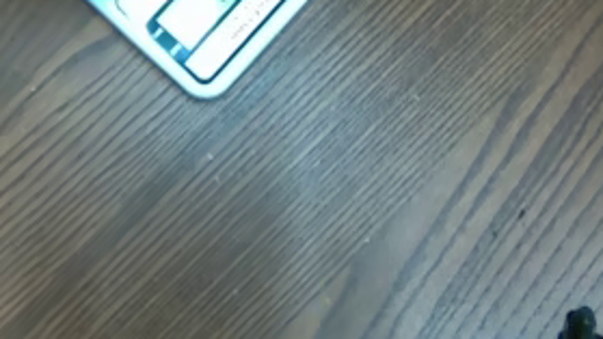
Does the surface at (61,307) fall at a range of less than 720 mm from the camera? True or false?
True

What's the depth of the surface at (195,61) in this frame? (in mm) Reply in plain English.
Roughly 303 mm.

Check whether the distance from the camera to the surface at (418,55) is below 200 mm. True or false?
False

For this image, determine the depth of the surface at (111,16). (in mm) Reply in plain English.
I'd estimate 297 mm.

